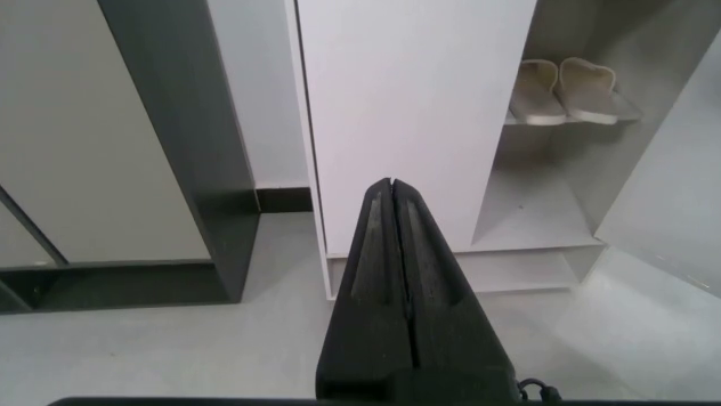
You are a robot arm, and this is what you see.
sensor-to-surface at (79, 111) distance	427 millimeters
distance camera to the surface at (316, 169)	502 millimeters
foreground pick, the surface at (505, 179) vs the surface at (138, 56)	the surface at (138, 56)
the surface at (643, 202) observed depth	543 millimeters
